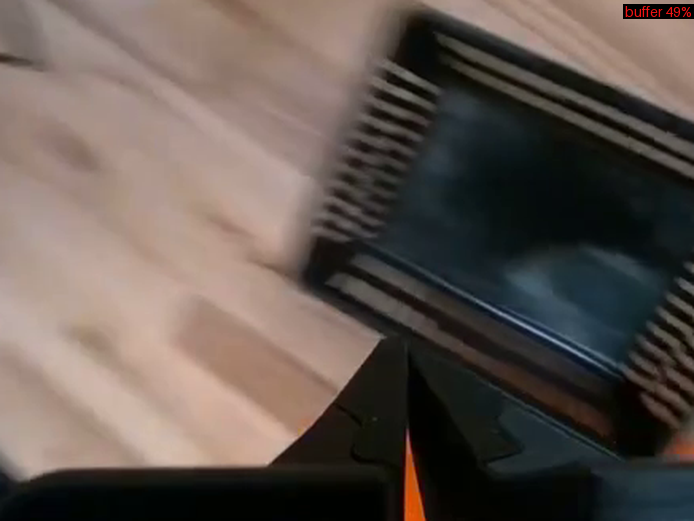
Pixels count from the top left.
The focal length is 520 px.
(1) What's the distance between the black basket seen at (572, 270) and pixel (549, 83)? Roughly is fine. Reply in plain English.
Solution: A string stretched from the black basket seen at (572, 270) to pixel (549, 83) would measure 8 cm.
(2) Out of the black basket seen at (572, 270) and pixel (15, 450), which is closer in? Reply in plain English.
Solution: When the black basket seen at (572, 270) and pixel (15, 450) are compared by distance to the camera, the closer is the black basket seen at (572, 270).
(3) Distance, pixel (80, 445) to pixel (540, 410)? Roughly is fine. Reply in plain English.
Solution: distance from pixel (80, 445) to pixel (540, 410) is roughly 31 cm
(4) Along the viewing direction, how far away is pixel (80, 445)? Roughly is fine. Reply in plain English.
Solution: From where the picture was taken, pixel (80, 445) is about 36 cm away.
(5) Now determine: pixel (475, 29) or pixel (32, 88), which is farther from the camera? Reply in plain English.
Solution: Ranking pixel (475, 29) and pixel (32, 88) by depth, the farther comes out as pixel (32, 88).
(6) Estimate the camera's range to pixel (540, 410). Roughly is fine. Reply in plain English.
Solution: Pixel (540, 410) sits 24 cm from the camera.
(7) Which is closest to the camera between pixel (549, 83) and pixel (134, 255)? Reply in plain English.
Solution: Weighing pixel (549, 83) against pixel (134, 255) for camera distance, the nearer is pixel (549, 83).
